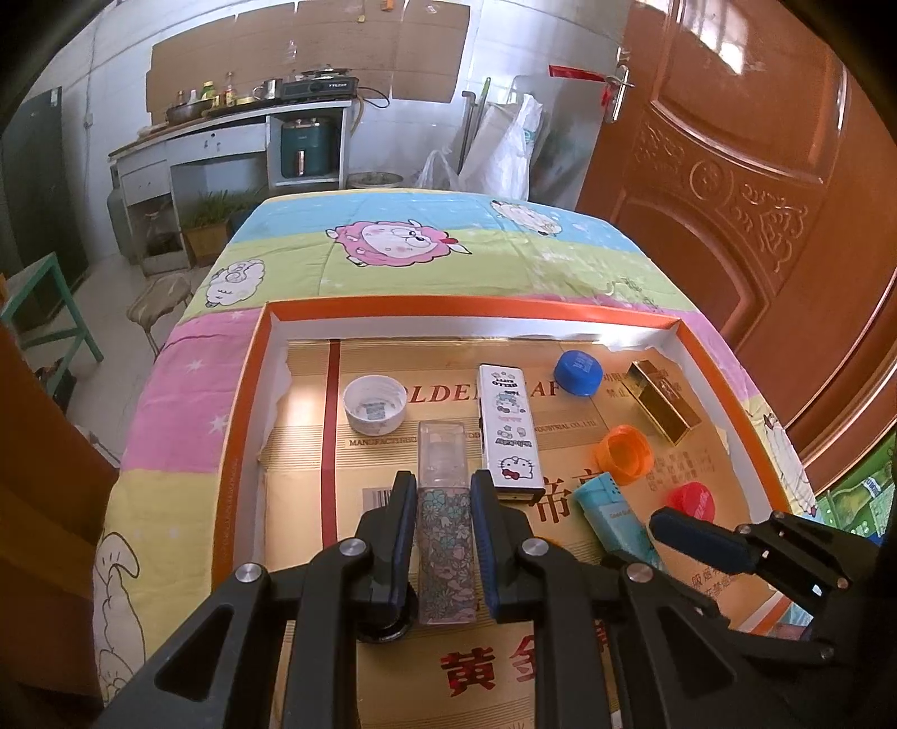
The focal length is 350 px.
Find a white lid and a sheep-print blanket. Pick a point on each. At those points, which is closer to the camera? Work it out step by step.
White lid: pixel (374, 404), depth: about 15.9 cm
Sheep-print blanket: pixel (393, 247), depth: about 28.9 cm
Comparison: 15.9 < 28.9
Answer: white lid
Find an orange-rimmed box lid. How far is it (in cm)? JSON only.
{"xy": [247, 404], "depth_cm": 13.6}
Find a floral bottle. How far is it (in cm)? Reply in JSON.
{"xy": [447, 553], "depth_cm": 11.0}
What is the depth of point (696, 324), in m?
0.304
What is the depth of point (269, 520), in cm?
12.3
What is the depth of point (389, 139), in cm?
142.7
